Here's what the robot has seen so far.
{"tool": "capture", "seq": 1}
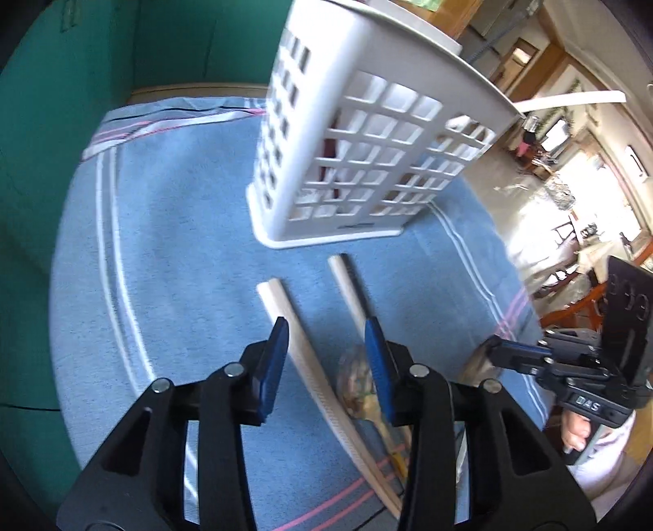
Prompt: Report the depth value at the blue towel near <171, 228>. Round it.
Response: 15 cm

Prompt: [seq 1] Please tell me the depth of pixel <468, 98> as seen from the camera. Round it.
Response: 9 cm

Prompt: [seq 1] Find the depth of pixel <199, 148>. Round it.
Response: 19 cm

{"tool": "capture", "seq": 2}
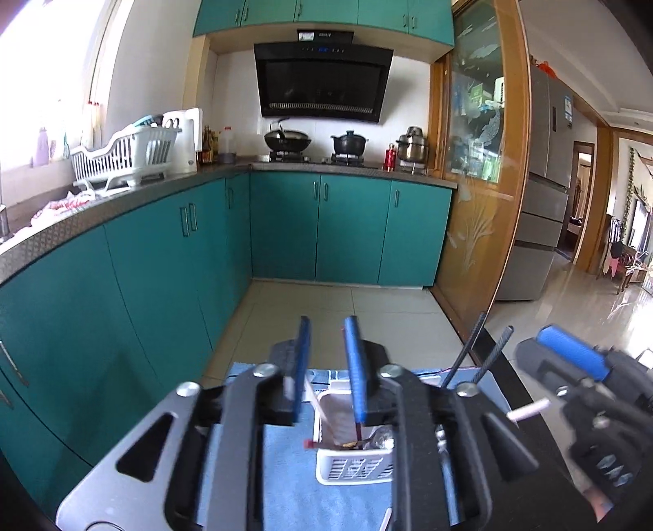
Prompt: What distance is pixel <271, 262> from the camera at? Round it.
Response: 163 cm

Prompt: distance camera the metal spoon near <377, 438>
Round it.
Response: 21 cm

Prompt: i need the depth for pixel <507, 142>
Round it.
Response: 88 cm

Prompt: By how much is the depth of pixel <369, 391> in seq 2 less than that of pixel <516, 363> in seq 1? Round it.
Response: 6 cm

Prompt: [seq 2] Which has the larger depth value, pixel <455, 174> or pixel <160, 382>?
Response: pixel <455, 174>

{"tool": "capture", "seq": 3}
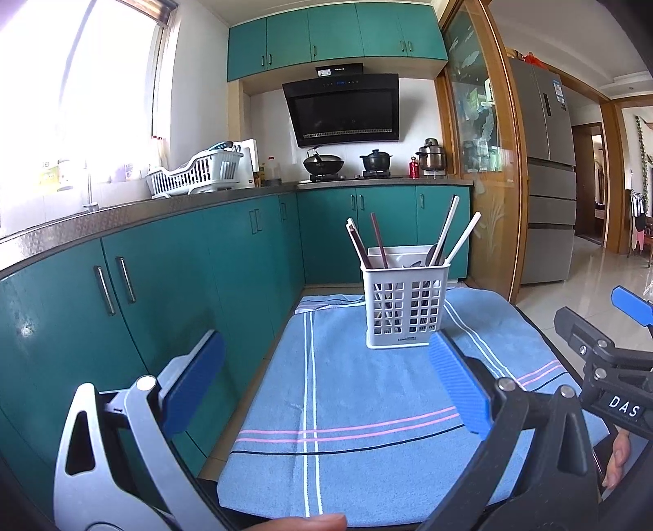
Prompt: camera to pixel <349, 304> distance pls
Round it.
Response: 59 cm

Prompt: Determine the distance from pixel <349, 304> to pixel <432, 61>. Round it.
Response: 203 cm

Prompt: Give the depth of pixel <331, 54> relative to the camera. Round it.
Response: 145 cm

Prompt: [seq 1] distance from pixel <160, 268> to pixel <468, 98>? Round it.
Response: 20 cm

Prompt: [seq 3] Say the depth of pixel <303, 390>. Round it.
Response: 35 cm

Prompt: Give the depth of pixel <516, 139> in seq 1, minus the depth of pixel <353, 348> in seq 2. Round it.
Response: 281 cm

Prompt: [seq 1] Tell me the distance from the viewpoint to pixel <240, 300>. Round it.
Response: 15 cm

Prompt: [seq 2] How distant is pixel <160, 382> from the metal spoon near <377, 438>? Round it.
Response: 69 cm

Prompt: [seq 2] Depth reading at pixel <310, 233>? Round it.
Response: 155 cm

